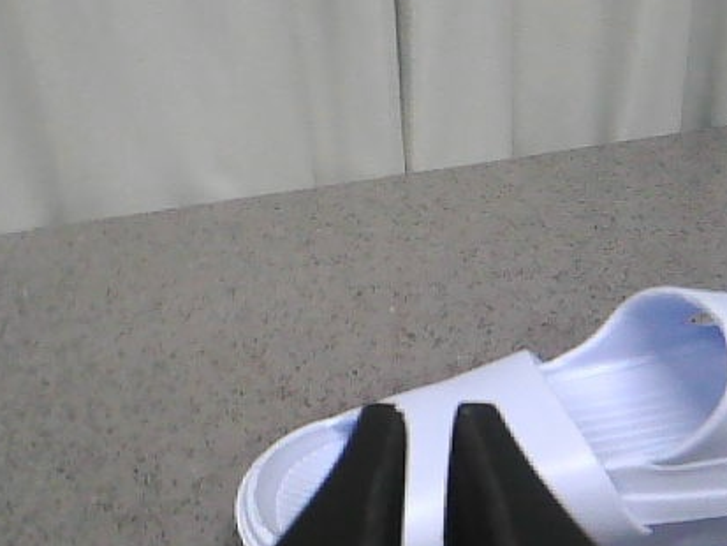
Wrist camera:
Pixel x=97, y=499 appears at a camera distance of 15.1in.
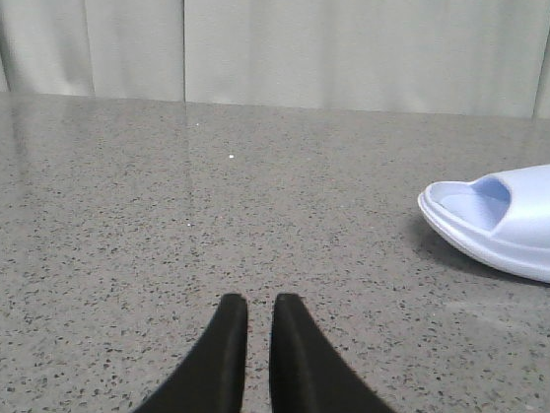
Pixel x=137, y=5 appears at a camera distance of 23.2in.
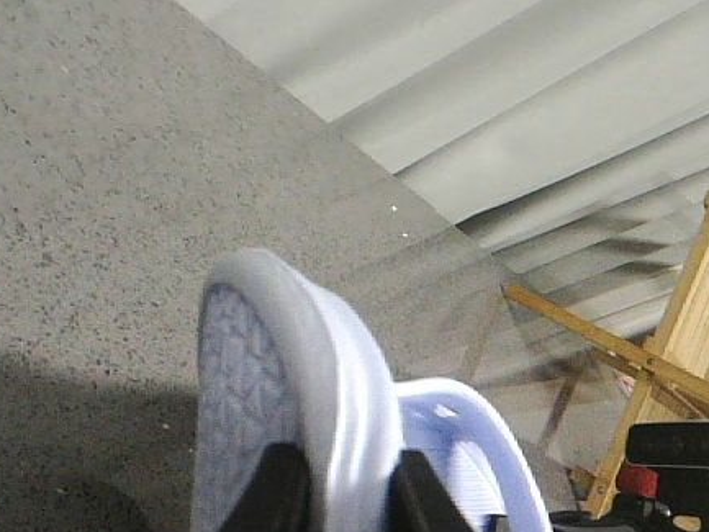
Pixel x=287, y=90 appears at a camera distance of 25.2in.
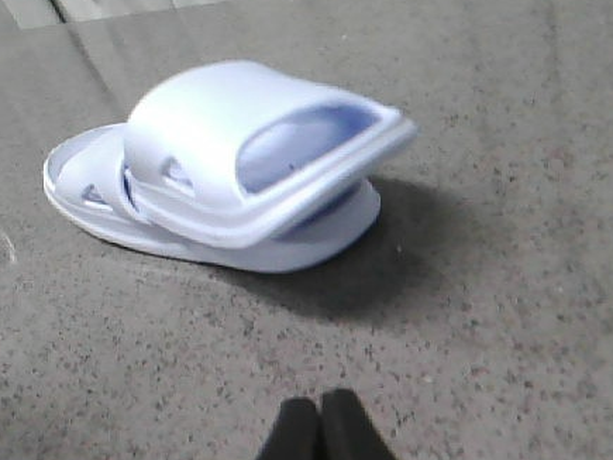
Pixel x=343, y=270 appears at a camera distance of 12.9in.
